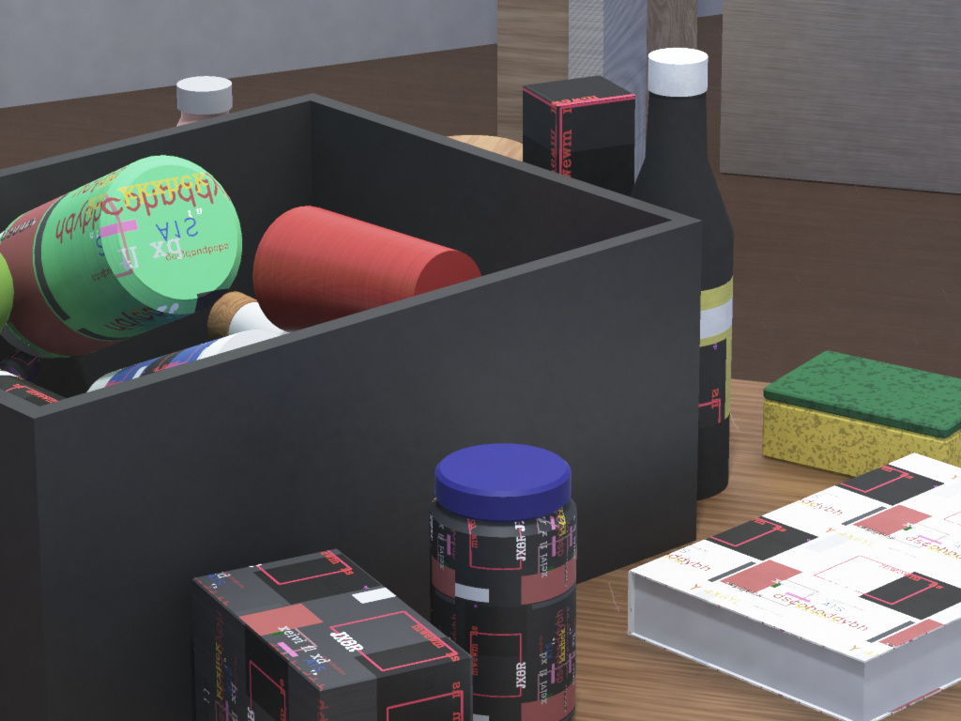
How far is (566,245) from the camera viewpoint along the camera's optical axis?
1.93 meters

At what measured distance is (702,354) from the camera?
194.7cm

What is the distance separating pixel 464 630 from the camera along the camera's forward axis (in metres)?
1.69

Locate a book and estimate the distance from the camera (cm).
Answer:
(823, 594), 177.8 cm

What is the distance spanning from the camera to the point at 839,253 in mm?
5075

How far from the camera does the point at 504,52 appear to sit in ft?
16.11

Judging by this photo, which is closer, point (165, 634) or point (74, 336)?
point (165, 634)

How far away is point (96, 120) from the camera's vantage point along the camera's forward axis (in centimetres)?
565.7

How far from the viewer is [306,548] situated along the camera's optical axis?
68.66 inches

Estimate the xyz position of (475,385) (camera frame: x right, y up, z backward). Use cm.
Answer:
(-0.2, -1.2, -179.0)

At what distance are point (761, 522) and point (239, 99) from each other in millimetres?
3958

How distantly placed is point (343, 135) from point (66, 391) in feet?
0.67

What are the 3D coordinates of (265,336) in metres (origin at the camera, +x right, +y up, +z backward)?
(-0.100, 0.011, -1.770)

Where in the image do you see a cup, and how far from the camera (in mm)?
(344, 268), 1865 mm

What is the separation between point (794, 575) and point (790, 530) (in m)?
0.06

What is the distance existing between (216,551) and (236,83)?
4176 millimetres

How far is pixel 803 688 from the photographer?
5.723 ft

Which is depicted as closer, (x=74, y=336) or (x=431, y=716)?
(x=431, y=716)

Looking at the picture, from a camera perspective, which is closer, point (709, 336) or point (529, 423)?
point (529, 423)
